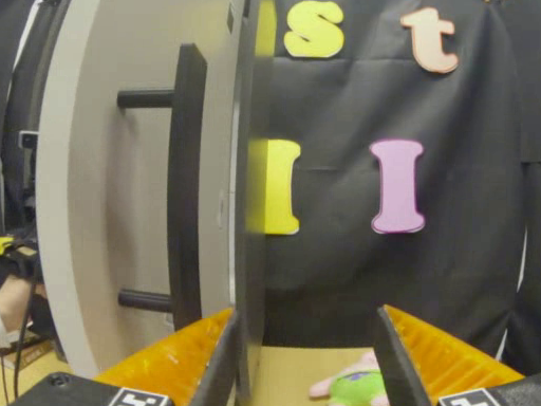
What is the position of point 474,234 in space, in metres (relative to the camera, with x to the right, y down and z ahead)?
(0.674, 0.129, 0.977)

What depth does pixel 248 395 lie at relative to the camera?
1.800 feet

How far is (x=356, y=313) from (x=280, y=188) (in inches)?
20.90

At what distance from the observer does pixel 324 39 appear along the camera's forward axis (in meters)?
1.015

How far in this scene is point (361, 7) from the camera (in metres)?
1.000

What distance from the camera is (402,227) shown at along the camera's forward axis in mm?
1006

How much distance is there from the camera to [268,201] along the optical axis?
1054 mm

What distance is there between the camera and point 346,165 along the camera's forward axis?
3.380ft

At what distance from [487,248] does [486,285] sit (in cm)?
15.6

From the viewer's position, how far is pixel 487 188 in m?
0.961

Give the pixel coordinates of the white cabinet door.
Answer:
(124,132)

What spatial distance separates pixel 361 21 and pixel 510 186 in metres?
0.842

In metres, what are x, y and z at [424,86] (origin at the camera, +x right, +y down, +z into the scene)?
(0.509, -0.441, 0.987)

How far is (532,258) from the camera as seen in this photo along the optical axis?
89.0cm

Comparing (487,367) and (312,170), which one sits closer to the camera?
(487,367)

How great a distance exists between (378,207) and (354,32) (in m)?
0.691

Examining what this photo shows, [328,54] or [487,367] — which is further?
[328,54]
